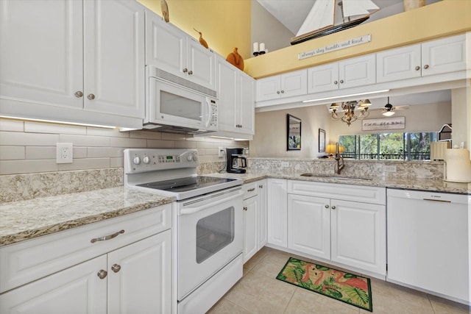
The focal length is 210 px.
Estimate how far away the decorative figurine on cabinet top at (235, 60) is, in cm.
254.6
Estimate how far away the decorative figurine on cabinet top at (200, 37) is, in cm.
210.0
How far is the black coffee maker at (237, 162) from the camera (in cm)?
256.6
